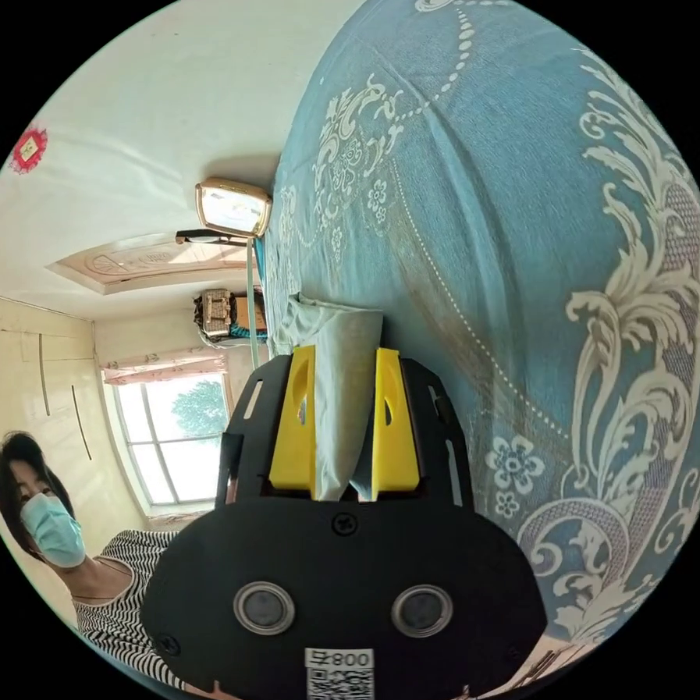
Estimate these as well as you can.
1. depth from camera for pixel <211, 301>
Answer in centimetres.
230.1
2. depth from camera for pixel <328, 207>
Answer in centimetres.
35.1
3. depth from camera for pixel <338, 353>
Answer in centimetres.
22.5
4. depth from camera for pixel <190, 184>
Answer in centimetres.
70.1
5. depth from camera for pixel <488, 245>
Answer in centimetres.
12.0
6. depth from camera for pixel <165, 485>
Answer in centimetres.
265.4
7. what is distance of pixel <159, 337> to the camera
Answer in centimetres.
259.6
